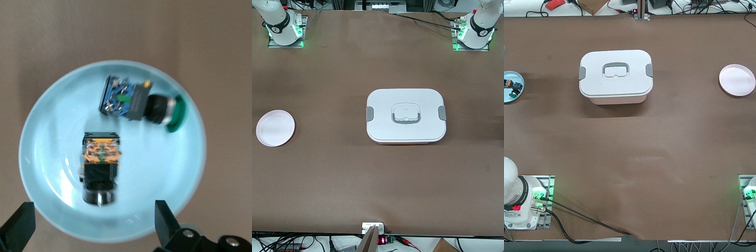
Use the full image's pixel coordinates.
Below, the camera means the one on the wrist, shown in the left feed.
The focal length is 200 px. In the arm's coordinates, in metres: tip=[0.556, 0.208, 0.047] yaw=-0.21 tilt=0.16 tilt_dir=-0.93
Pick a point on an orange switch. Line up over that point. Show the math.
Orange switch: at (101, 169)
Spot straight below the gripper: (93, 187)
Gap right in the image ≈ 0.007 m
Gap up in the image ≈ 0.017 m
Image right, in the arm's axes = (cos(yaw), sin(yaw)) = (cos(-0.21), sin(-0.21)) = (0.978, -0.208)
Image up, in the arm's axes = (-sin(yaw), cos(yaw)) = (0.208, 0.978)
Move = gap right × image right + gap up × image up = 0.007 × (0.978, -0.208) + 0.017 × (0.208, 0.978) = (0.010, 0.015) m
Goal = tip + move = (0.556, 0.208) + (0.010, 0.015) = (0.566, 0.223) m
Length of the move = √(0.010² + 0.015²) = 0.018 m
Lined up before the move (within 0.02 m)? 0.018 < 0.02, so yes
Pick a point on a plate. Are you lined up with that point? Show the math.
Plate: at (52, 132)
Spot straight below the gripper: (93, 187)
Gap right in the image ≈ -0.039 m
Gap up in the image ≈ 0.051 m
Image right, in the arm's axes = (cos(yaw), sin(yaw)) = (cos(-0.21), sin(-0.21)) = (0.978, -0.208)
Image up, in the arm's axes = (-sin(yaw), cos(yaw)) = (0.208, 0.978)
Move = gap right × image right + gap up × image up = -0.039 × (0.978, -0.208) + 0.051 × (0.208, 0.978) = (-0.028, 0.058) m
Goal = tip + move = (0.556, 0.208) + (-0.028, 0.058) = (0.528, 0.266) m
Length of the move = √((-0.028)² + 0.058²) = 0.064 m
Lined up (within 0.02 m)? 0.064 ≥ 0.02, so no
